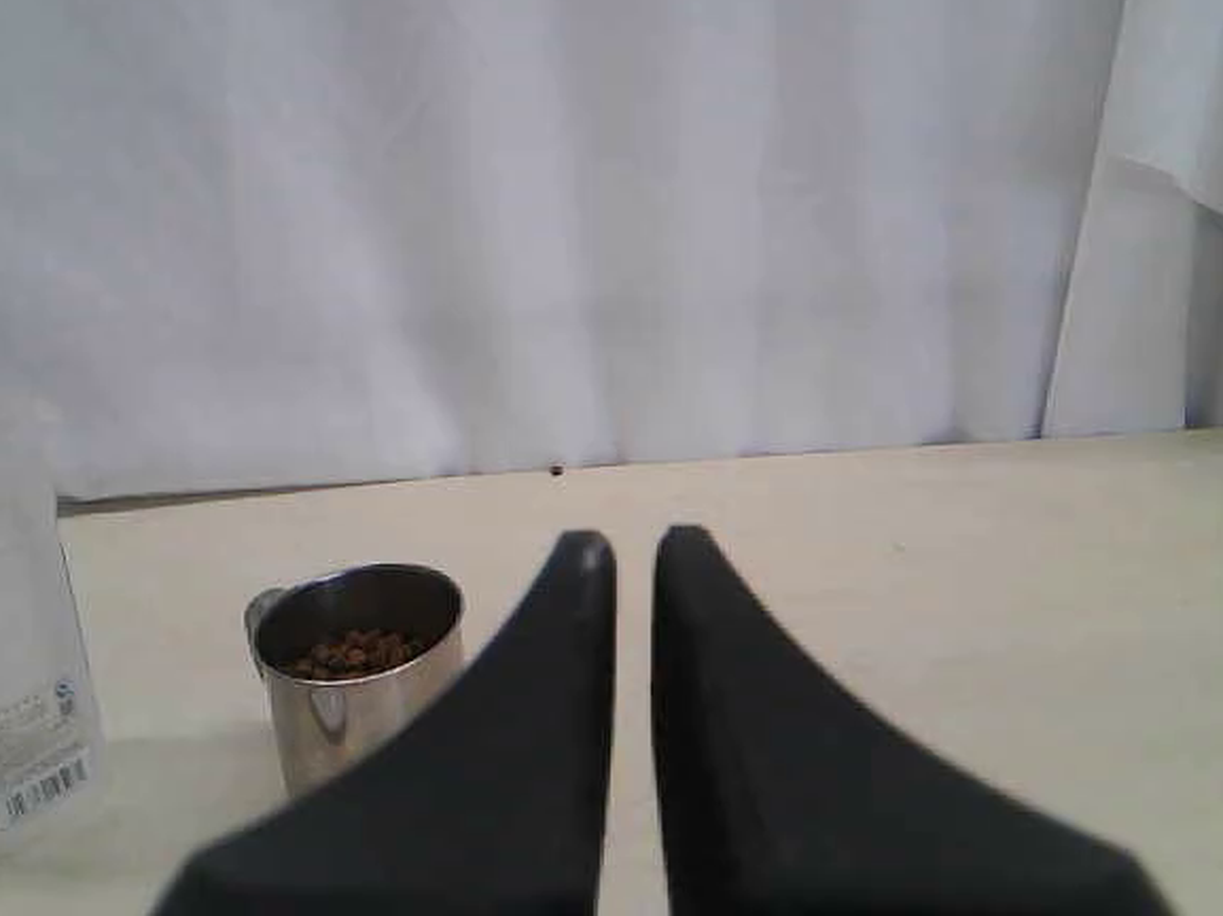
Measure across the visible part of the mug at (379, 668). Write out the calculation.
True size ≈ 7.4 cm
Edge pixels: (268, 696), (463, 647)
Size in pixels = √((463 − 268)² + (696 − 647)²) = 201 px
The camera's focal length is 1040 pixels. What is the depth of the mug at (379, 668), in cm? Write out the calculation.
Distance from the camera = focal length × true size / size in pixels = 1040 × 7.4 / 201 = 38.3 cm
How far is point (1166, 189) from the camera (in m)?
0.696
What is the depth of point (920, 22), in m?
0.650
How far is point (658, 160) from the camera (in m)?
0.664
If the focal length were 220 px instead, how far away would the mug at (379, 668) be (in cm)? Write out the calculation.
Distance from the camera = focal length × true size / size in pixels = 220 × 7.4 / 201 = 8.1 cm
